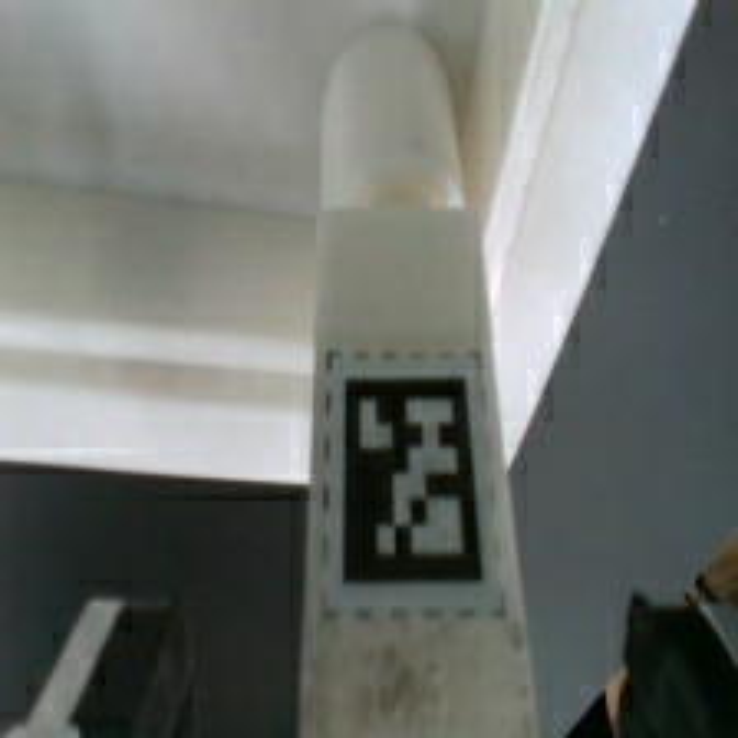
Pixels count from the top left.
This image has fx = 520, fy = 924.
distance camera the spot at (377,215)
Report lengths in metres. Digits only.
0.098
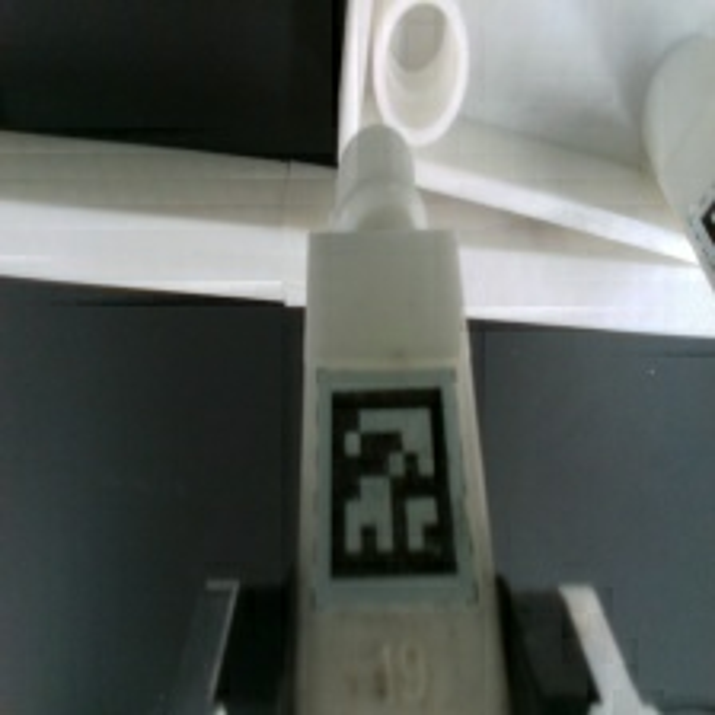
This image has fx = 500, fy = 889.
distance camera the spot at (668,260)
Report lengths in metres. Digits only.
0.209
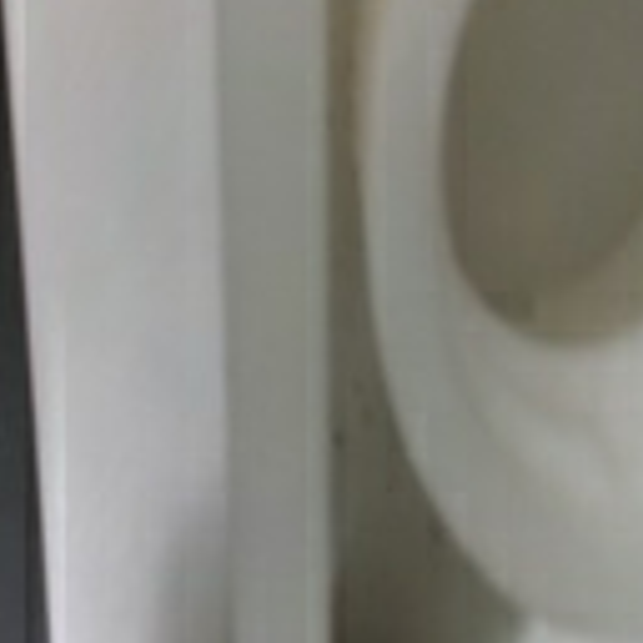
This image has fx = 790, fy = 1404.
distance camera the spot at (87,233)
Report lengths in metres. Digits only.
0.068
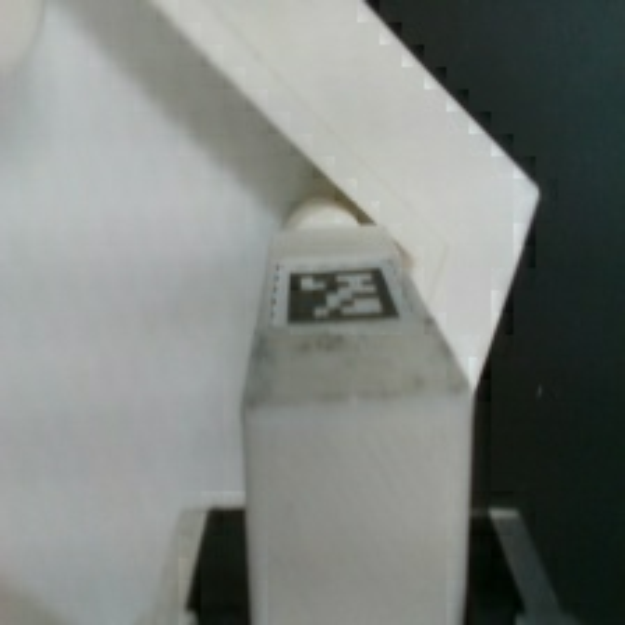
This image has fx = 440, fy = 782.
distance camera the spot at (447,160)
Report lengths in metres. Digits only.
0.125
